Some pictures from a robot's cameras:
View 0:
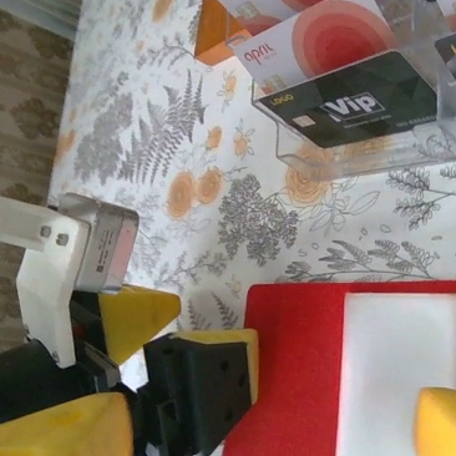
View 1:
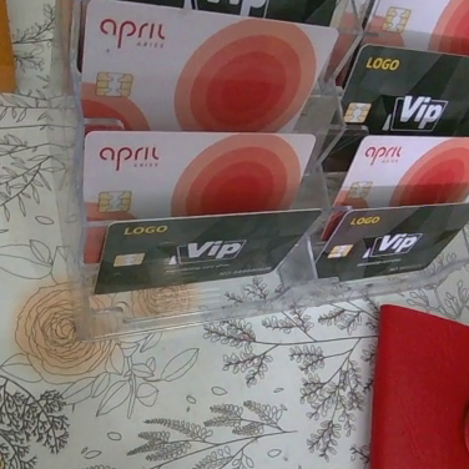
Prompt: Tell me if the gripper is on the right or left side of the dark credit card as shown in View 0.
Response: left

